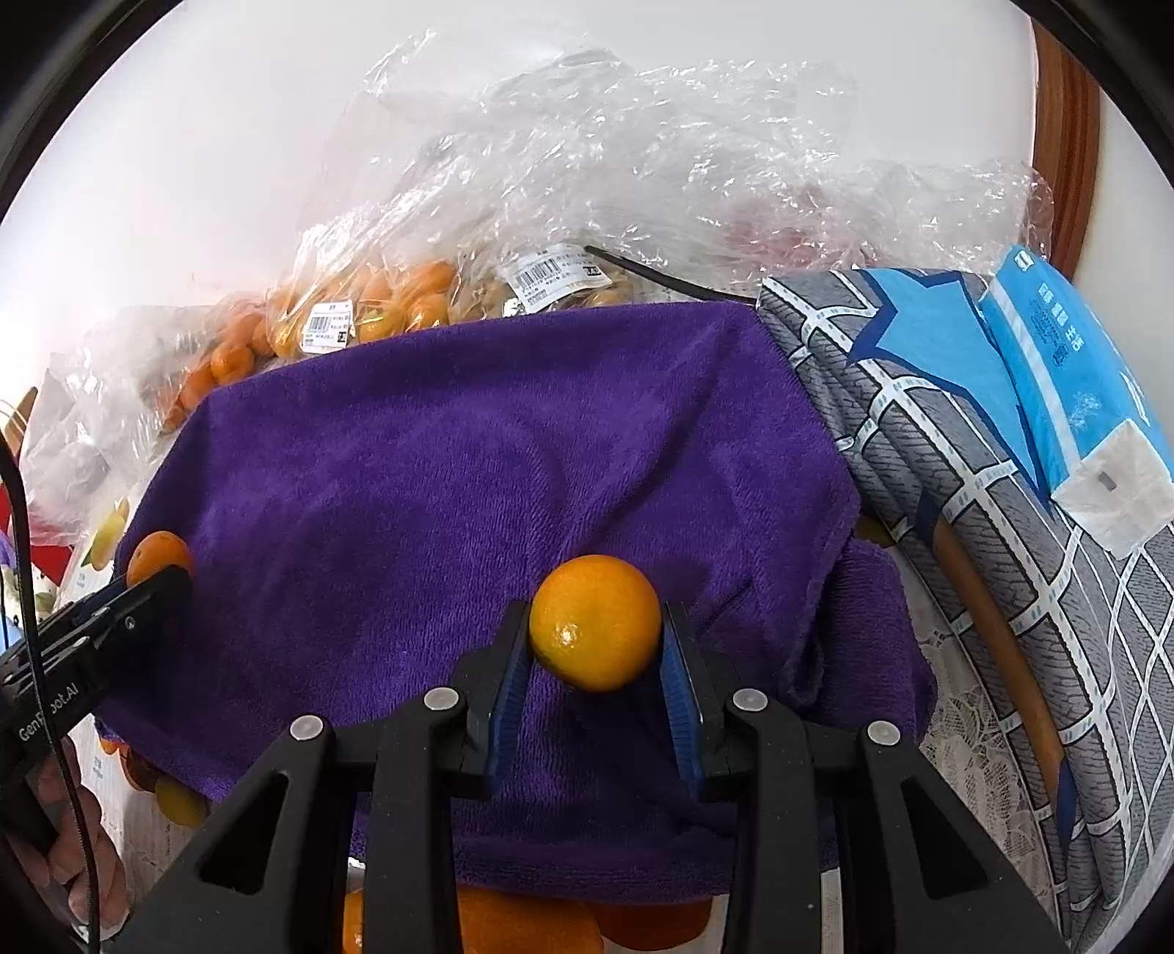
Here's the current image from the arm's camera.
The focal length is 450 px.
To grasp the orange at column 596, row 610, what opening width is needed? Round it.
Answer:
3 cm
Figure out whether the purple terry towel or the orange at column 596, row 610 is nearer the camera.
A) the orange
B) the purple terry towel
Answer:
A)
